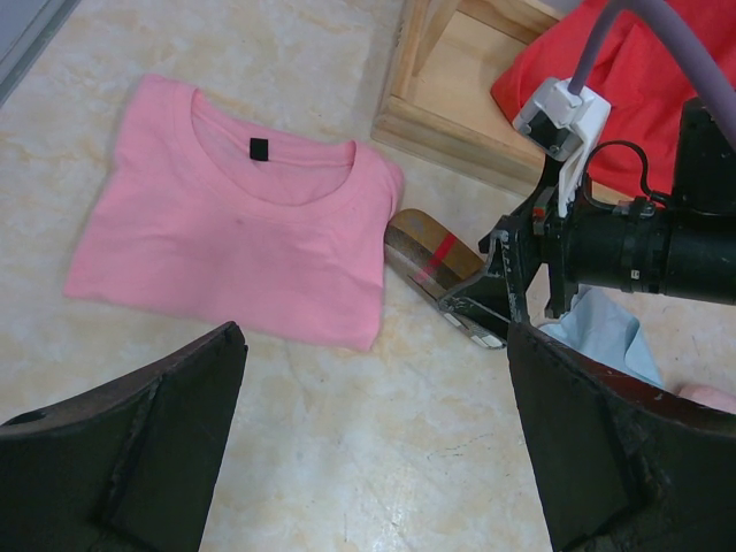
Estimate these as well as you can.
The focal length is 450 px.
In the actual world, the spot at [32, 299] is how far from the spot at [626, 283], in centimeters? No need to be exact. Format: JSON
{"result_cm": 41}
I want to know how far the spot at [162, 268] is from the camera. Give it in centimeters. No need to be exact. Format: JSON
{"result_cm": 33}
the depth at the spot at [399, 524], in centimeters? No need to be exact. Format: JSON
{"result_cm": 36}
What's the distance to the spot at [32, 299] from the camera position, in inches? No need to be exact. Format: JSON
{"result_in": 13}
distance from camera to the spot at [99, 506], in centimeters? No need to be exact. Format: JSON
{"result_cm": 7}
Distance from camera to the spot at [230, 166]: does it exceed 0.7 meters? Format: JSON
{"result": false}
